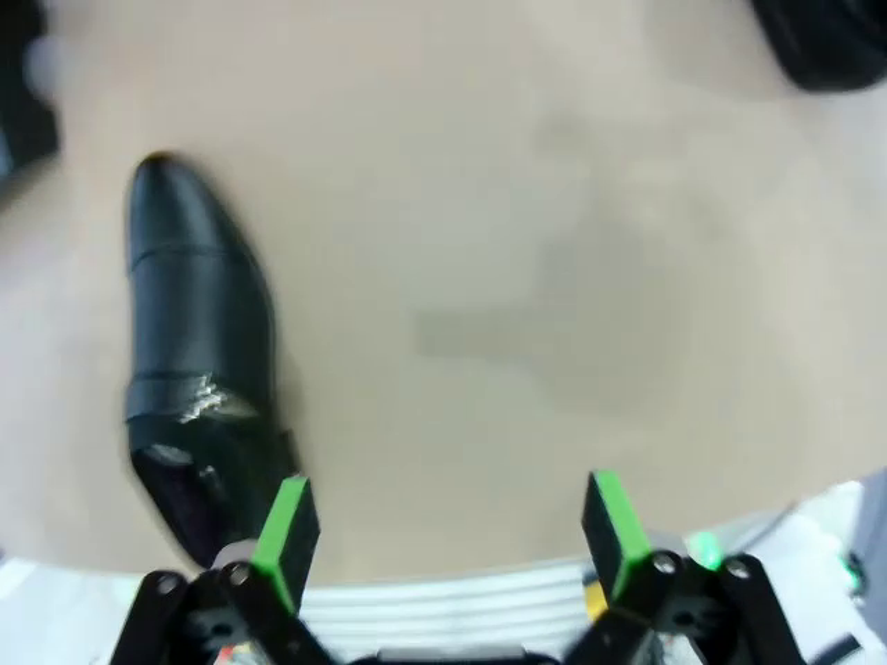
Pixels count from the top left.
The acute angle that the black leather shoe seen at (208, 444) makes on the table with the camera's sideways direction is 78°.
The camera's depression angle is 73°.
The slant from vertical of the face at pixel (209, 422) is 42°.
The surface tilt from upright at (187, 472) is 71°.
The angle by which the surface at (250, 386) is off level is 80°.
